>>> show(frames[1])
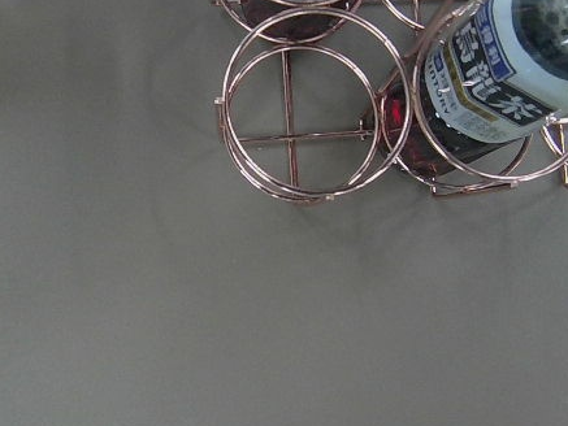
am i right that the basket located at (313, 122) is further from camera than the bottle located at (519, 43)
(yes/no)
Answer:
Yes
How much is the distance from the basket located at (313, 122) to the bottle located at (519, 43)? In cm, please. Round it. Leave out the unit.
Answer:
19
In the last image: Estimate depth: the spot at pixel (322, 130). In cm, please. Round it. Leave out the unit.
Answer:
39
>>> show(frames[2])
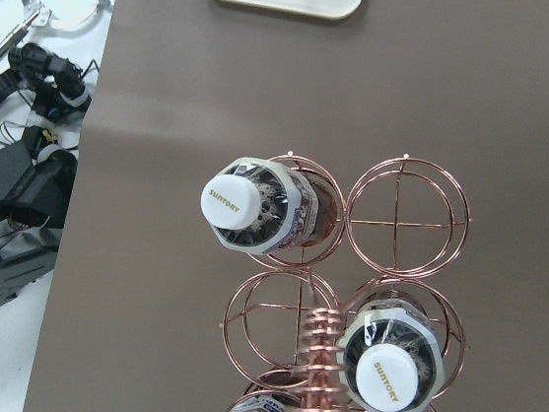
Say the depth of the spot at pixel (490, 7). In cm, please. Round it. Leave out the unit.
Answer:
56
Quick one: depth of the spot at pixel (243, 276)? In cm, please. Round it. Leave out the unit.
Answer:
58
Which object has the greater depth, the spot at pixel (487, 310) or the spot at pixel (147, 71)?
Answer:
spot at pixel (147, 71)
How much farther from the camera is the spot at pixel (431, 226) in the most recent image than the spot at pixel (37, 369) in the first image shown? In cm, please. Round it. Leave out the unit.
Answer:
18
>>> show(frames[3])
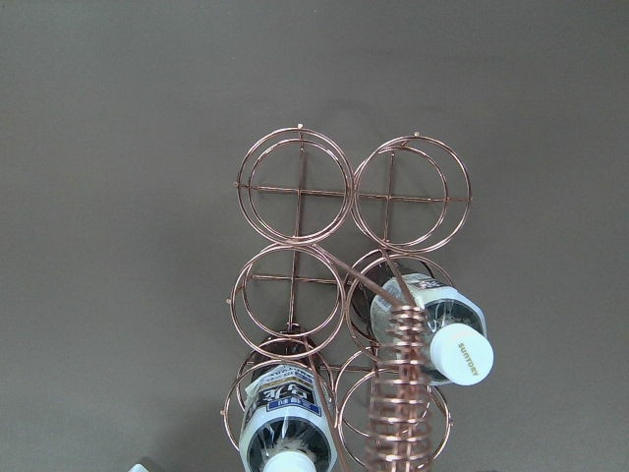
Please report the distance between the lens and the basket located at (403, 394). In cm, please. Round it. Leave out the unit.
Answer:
28
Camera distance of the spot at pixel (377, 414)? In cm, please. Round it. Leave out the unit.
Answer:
28
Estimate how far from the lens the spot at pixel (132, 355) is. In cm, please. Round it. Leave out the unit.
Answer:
48
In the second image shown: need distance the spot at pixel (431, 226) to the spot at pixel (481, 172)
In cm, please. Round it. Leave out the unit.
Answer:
9
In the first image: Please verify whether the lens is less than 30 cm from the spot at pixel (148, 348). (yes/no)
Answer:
No
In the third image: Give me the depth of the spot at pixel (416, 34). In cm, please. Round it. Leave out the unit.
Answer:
46
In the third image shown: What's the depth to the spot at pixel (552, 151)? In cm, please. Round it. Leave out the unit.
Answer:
46
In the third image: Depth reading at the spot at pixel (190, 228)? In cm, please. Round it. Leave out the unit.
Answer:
47
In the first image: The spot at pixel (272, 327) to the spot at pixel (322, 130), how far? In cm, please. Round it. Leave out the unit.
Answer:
13
